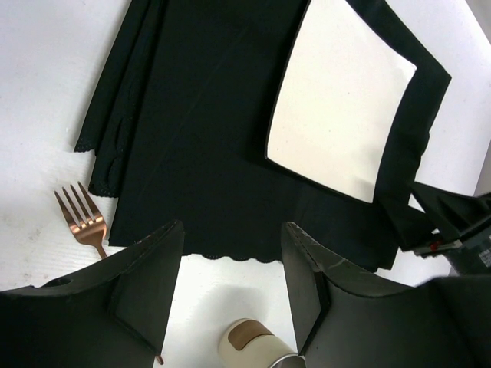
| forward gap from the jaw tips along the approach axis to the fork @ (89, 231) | 0.052 m |
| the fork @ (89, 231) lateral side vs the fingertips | left |
